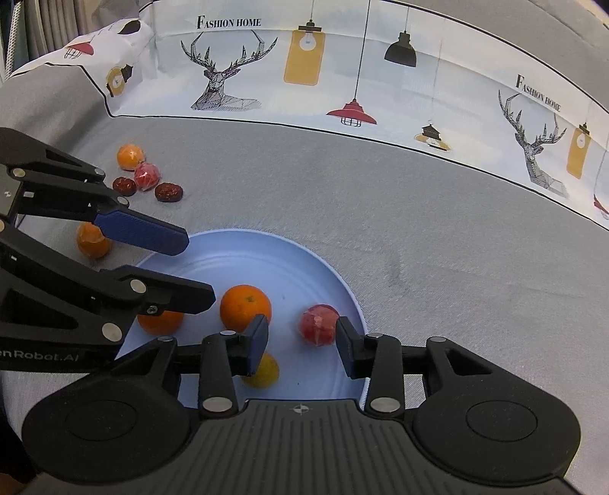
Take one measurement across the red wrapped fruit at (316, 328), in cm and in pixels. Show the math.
True span ≈ 3.0 cm
Edges: (313, 345), (322, 304)
Span in the image = √((322 − 313)² + (345 − 304)²) = 42 px
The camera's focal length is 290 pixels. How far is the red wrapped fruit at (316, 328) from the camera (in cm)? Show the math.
Depth = focal length × true span ÷ span in the image = 290 × 3.0 ÷ 42 = 20.7 cm
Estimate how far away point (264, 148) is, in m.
0.355
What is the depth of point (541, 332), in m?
0.214
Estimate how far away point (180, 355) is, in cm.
8.3
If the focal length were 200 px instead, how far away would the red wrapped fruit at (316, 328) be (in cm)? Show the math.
Depth = focal length × true span ÷ span in the image = 200 × 3.0 ÷ 42 = 14.3 cm
